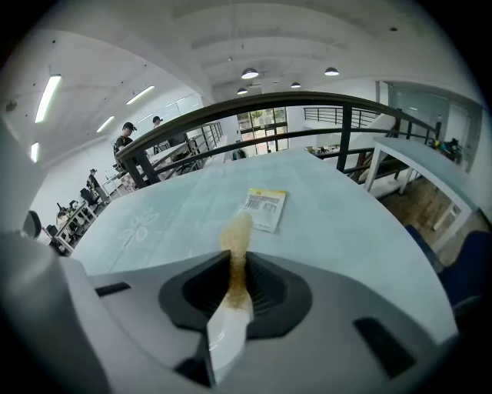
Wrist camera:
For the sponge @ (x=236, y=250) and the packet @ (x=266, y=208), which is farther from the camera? The packet, it's more distant.
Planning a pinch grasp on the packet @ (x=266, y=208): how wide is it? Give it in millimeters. Around 77 mm, I'd say.
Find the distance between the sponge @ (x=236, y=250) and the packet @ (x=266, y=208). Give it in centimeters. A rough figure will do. That's roughly 14 cm.
